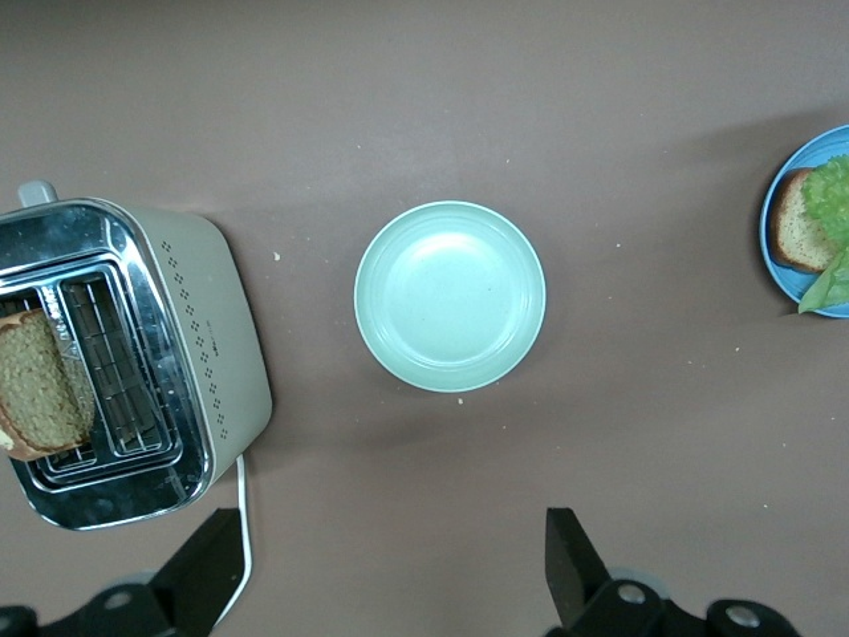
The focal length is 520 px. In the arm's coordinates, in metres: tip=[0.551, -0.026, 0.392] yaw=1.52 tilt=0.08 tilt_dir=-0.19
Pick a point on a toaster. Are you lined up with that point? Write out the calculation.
Toaster: pixel (137, 285)
Spot straight below the gripper: (423, 322)
Offset right in the picture ≈ -0.202 m
Offset up in the picture ≈ 0.058 m
Picture right, in the arm's axes = (cos(yaw), sin(yaw)) = (cos(1.52), sin(1.52)) = (0.051, 0.999)
Picture up, in the arm's axes = (-sin(yaw), cos(yaw)) = (-0.999, 0.051)
Move = offset right × picture right + offset up × picture up = -0.202 × (0.051, 0.999) + 0.058 × (-0.999, 0.051) = (-0.068, -0.199) m
Target = tip + move = (0.551, -0.026) + (-0.068, -0.199) = (0.483, -0.225) m
Length of the move = √((-0.068)² + (-0.199)²) = 0.210 m
Lined up (within 0.02 m)? 0.210 ≥ 0.02, so no
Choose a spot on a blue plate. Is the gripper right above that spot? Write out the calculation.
Blue plate: pixel (449, 288)
Spot straight below the gripper: (423, 322)
Offset right in the picture ≈ 0.028 m
Offset up in the picture ≈ 0.035 m
Picture right, in the arm's axes = (cos(yaw), sin(yaw)) = (cos(1.52), sin(1.52)) = (0.051, 0.999)
Picture up, in the arm's axes = (-sin(yaw), cos(yaw)) = (-0.999, 0.051)
Move = offset right × picture right + offset up × picture up = 0.028 × (0.051, 0.999) + 0.035 × (-0.999, 0.051) = (-0.034, 0.030) m
Target = tip + move = (0.551, -0.026) + (-0.034, 0.030) = (0.517, 0.004) m
Length of the move = √((-0.034)² + 0.030²) = 0.045 m
Lined up (within 0.02 m)? 0.045 ≥ 0.02, so no
